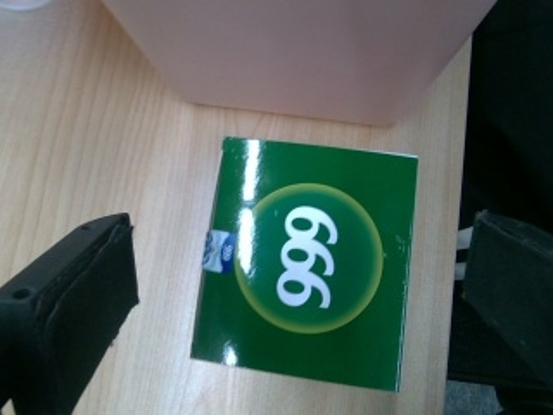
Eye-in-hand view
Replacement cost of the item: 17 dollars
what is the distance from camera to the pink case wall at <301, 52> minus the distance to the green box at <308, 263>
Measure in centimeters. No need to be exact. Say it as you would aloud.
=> Two centimetres.
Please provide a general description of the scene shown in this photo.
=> A glossy green box bearing a circular emblem and white numerals lies on a light wood-grain surface, between two dark gripper fingers. A pale pink object with flat sides stands just beyond the box. The area to the right, past the edge of the surface, is mostly dark.
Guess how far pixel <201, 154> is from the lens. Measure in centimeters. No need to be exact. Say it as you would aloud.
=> Twenty-three centimetres.
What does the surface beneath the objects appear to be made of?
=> The surface appears to be made of wood or a wood-grain laminate.
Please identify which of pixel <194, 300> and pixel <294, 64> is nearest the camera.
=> Pixel <294, 64>.
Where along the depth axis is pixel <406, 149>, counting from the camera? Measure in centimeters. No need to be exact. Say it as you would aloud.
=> Twenty-two centimetres.
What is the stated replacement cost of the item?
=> The stated replacement cost is 17 dollars.
